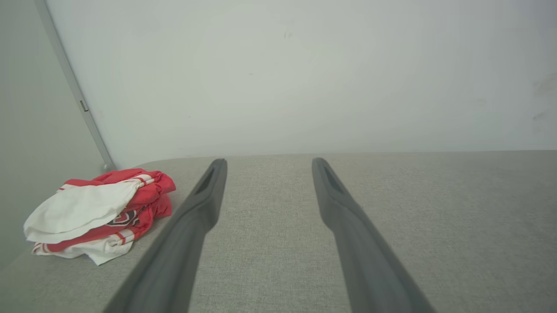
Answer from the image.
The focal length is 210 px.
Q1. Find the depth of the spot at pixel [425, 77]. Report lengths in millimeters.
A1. approx. 565 mm

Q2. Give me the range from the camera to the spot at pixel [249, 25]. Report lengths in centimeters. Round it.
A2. approx. 55 cm

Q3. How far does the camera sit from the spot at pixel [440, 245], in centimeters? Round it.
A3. approx. 24 cm

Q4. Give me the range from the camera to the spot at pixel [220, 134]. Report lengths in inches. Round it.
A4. approx. 27 in

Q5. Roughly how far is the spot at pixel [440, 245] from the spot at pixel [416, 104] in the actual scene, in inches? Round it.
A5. approx. 19 in

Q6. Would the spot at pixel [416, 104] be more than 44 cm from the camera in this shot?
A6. yep

